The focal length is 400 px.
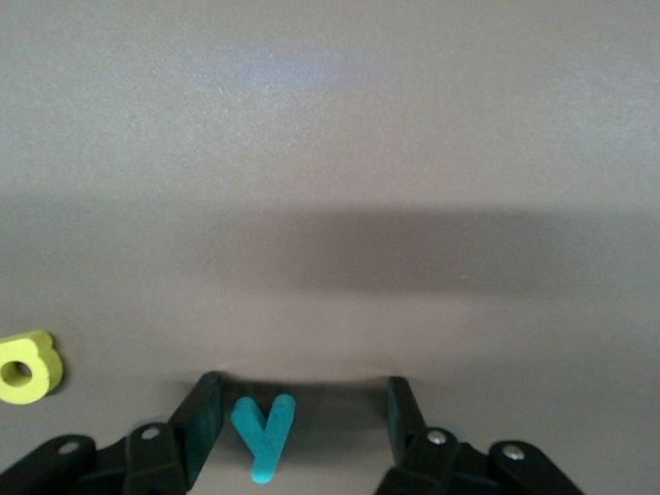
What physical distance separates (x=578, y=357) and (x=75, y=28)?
0.688ft

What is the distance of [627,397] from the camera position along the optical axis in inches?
5.86

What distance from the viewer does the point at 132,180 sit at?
0.457 ft

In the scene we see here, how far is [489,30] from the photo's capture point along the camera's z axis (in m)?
0.13

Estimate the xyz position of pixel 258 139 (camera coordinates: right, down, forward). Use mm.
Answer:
(-25, -37, 136)

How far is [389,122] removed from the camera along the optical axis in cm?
13.3

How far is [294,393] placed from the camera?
152mm

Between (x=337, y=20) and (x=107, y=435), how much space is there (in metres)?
0.18

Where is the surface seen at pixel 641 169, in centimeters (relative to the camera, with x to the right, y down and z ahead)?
(10.5, -2.7, 13.4)

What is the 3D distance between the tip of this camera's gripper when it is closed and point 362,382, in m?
0.03

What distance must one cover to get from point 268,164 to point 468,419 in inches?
4.76

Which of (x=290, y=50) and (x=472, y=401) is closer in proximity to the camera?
(x=290, y=50)

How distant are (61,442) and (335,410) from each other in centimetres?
8.8

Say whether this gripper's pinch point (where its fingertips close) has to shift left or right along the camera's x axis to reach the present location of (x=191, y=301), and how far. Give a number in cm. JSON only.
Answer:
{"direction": "left", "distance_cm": 4.1}

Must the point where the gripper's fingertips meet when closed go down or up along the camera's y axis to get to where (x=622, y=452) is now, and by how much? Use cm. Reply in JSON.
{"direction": "down", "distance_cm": 1.9}

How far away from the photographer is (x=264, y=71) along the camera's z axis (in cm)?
13.2

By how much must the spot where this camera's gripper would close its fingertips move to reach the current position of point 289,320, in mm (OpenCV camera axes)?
(-5, -34, -17)

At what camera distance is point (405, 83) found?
13.1cm

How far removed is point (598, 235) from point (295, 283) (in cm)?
10.8

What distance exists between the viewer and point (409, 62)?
13.0 cm

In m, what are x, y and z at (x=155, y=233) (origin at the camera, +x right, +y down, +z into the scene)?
(-0.064, -0.006, 0.142)

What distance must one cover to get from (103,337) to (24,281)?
0.04 metres

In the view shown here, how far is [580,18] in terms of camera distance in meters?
0.13
